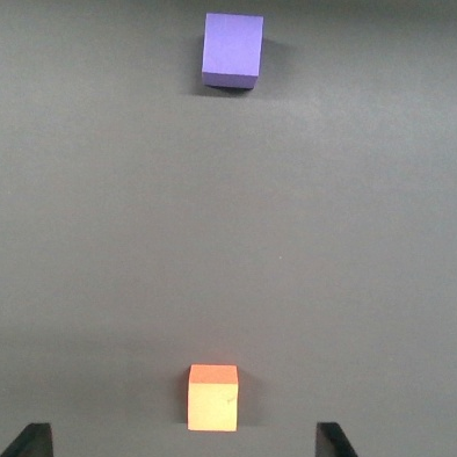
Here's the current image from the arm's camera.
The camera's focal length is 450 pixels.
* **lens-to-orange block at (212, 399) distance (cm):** 54.5
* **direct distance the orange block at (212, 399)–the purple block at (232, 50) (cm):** 39.7
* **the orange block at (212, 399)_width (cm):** 6.2
